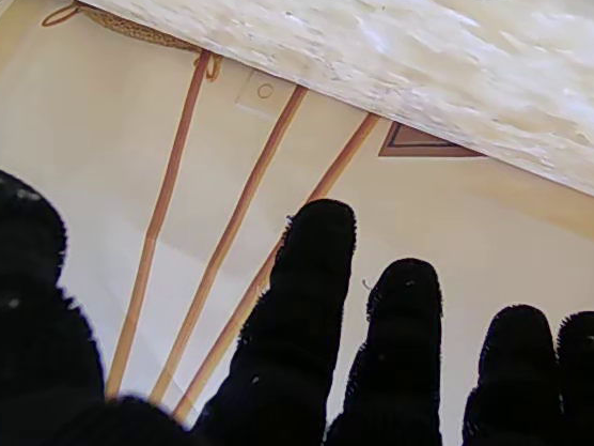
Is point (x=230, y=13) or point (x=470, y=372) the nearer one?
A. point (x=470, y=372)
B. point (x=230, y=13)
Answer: B
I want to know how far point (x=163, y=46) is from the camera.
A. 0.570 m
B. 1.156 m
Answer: A
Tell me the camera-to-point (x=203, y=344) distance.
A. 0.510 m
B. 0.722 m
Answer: A
